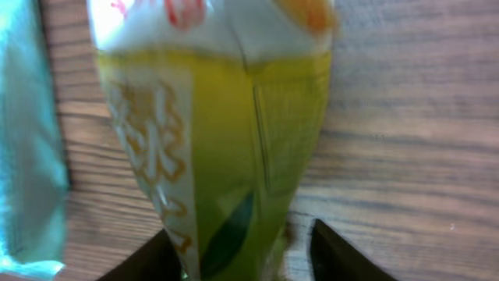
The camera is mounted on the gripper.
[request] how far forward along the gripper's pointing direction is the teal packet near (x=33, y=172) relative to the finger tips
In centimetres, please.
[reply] 2.3 centimetres
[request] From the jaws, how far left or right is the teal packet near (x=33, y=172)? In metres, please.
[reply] left 0.096 metres
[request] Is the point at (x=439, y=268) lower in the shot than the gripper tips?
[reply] yes
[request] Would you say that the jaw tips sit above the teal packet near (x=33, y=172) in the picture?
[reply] no
